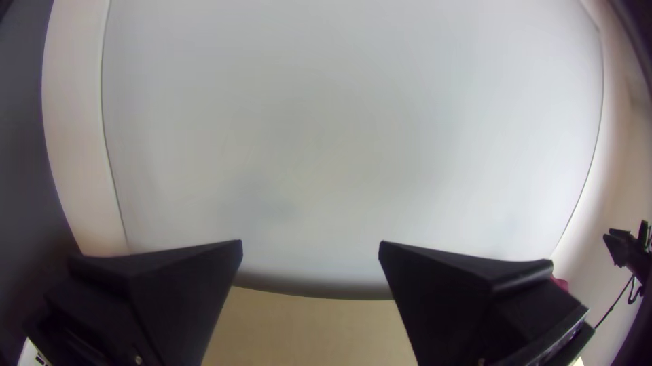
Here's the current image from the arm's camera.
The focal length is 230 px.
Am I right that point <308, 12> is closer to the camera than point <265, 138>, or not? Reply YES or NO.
YES
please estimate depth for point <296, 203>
Roughly 53.3cm
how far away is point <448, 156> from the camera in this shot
Roughly 46.8cm
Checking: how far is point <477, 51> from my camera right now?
Roughly 35.1cm
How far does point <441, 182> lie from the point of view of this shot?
Roughly 49.9cm
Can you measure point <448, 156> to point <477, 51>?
Roughly 26.3cm
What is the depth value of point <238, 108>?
Roughly 43.7cm
